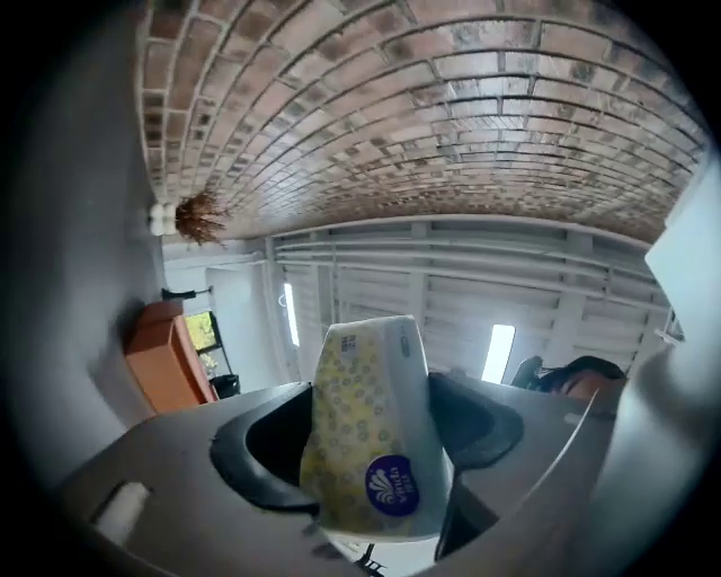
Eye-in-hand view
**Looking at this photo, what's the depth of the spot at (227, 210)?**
roughly 0.975 m

